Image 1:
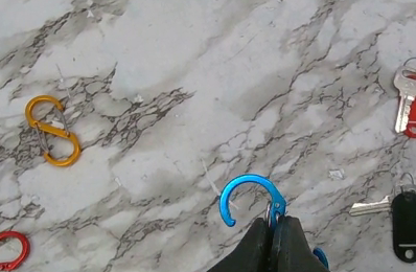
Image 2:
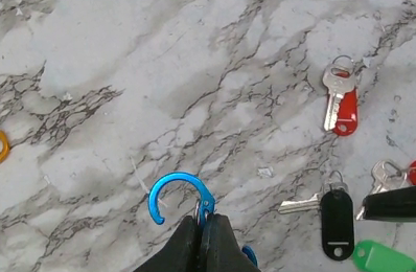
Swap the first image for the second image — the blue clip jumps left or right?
left

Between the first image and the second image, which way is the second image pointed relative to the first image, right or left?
right

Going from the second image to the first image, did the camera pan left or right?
left

